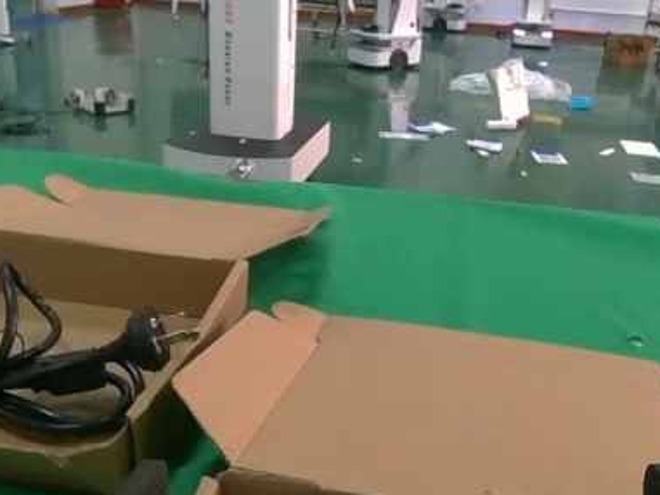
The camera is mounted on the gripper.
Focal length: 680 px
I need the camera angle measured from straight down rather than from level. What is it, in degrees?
66°.
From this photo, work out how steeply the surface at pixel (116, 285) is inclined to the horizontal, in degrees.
85°.
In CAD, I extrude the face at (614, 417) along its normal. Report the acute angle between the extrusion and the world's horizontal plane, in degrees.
80°.
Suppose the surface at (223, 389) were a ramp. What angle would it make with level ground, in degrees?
35°.
